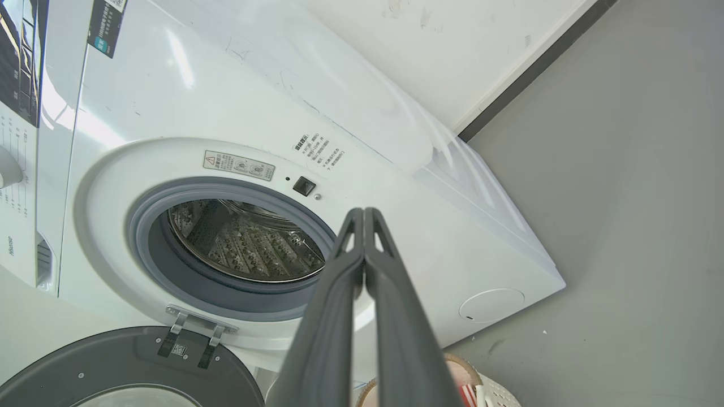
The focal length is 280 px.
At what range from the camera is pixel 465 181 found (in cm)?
50.0

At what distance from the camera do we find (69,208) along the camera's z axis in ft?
1.189

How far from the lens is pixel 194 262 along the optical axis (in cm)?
56.2

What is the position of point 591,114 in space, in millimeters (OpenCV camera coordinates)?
(526, -195, 616)

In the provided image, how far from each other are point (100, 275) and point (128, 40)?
1.348ft

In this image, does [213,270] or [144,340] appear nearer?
[144,340]

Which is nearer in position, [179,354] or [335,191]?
[335,191]

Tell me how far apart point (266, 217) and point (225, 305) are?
34.9cm

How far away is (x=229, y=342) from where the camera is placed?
585 millimetres

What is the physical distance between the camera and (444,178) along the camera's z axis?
0.414 meters

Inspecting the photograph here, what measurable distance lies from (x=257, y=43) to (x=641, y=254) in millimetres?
623

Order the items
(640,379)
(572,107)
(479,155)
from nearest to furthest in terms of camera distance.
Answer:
(640,379) → (572,107) → (479,155)

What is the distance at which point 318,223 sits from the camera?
398 mm

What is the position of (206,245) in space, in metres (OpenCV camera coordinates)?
(-0.380, 0.111, 0.693)

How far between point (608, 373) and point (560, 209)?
306mm

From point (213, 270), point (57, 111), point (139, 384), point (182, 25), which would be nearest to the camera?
point (182, 25)

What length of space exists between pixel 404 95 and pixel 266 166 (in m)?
0.496

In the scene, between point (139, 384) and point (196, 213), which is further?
point (196, 213)

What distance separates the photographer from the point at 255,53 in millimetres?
275

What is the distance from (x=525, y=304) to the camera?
501 mm

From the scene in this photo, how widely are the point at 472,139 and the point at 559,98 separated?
27.7 centimetres

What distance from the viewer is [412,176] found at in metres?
0.331

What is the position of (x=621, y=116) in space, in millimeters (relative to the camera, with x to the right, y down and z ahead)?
(540, -172, 553)
